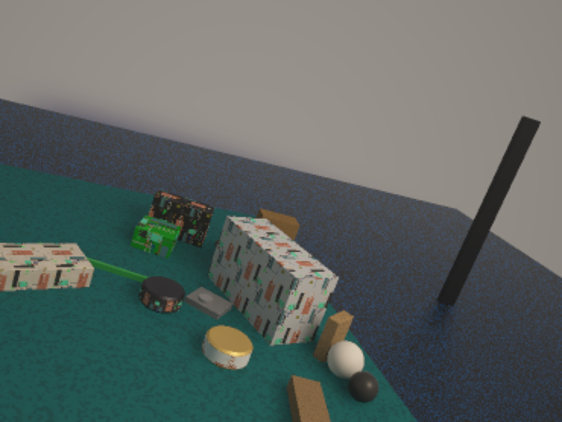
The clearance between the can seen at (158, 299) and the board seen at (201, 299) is 1.2 cm.
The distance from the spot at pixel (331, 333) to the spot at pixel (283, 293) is 11.7 cm.
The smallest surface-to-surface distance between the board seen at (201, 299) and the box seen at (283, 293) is 1.5 cm.
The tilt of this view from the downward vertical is 73°.
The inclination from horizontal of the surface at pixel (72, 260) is 1°.
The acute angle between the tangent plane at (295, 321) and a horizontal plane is 90°.
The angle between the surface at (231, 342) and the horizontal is 0°.
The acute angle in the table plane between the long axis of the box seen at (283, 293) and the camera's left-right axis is 53°.
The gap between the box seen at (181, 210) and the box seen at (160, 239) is 2.9 cm.
